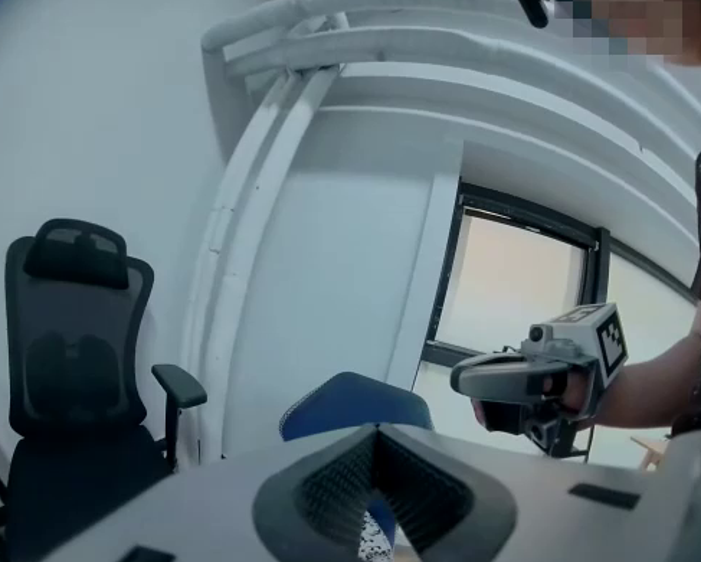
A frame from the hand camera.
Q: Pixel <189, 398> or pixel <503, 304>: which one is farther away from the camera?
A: pixel <503, 304>
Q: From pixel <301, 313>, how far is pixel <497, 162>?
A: 1066 millimeters
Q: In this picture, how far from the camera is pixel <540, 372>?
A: 129 millimeters
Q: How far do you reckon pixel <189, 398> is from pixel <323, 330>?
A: 503 millimeters
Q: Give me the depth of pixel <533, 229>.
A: 897 millimeters
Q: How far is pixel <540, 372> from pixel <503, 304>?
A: 1028 millimeters
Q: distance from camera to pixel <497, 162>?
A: 803 millimeters
